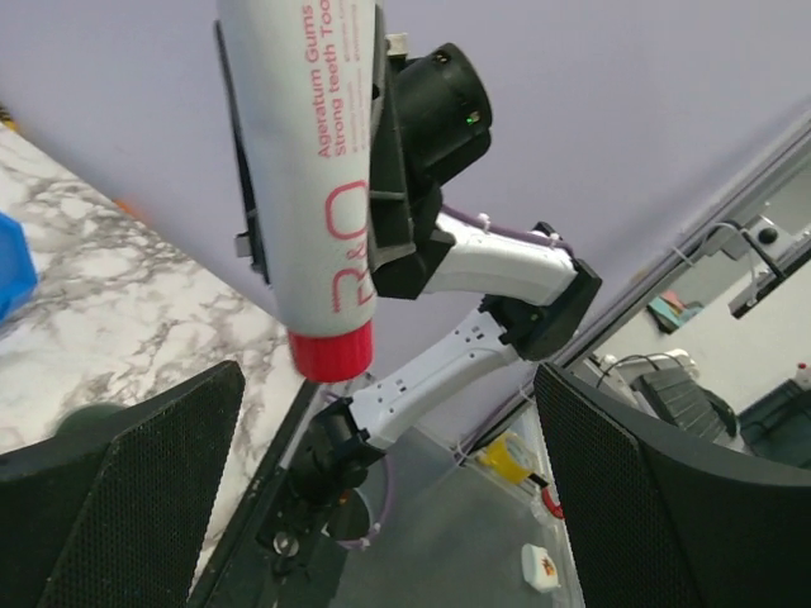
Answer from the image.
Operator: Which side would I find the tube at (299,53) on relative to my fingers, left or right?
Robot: left
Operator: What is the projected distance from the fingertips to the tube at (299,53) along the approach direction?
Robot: roughly 25 millimeters
